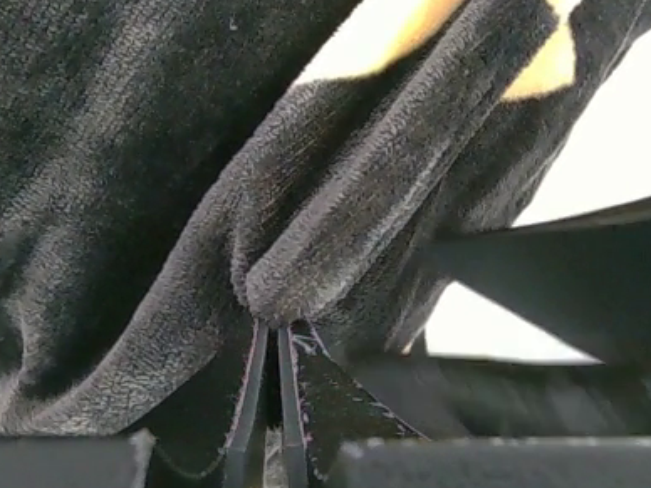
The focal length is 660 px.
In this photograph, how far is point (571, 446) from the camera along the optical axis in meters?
0.04

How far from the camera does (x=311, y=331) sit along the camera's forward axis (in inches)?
4.91

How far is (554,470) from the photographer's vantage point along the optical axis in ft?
0.12

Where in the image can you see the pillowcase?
(76, 83)

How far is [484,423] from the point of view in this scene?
0.511ft
